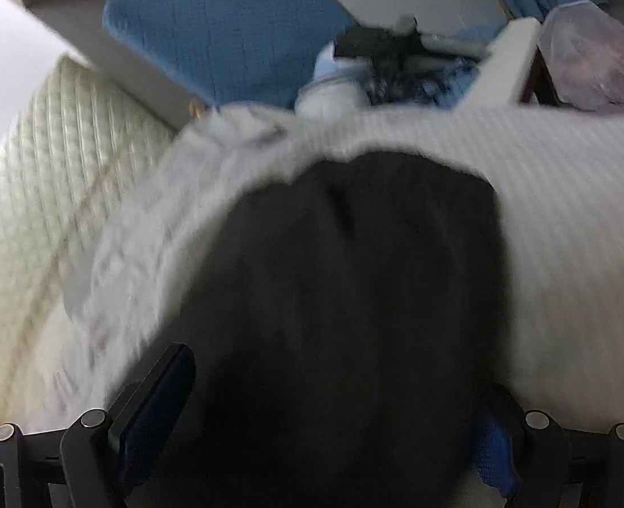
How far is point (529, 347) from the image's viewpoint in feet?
0.263

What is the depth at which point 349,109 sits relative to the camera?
1.682ft

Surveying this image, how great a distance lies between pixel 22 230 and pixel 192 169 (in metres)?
0.696

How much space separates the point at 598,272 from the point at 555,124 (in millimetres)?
83

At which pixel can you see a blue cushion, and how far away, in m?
(224,16), 0.526 m

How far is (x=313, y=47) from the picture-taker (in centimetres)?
61.3

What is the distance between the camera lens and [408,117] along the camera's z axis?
0.182 meters

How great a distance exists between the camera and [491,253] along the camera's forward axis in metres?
0.099

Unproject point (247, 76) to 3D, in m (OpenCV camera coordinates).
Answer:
(-0.116, -0.322, 0.571)

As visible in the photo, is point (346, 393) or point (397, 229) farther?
point (397, 229)

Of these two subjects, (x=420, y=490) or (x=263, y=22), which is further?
(x=263, y=22)

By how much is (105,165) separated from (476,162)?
96.4 centimetres

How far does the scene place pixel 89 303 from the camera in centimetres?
44.5

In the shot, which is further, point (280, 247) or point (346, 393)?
point (280, 247)

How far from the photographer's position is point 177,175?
1.612ft

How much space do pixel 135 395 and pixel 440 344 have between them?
0.083 metres

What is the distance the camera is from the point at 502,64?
0.365m

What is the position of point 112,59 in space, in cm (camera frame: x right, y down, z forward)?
(-58.4, -56.8, 78.3)
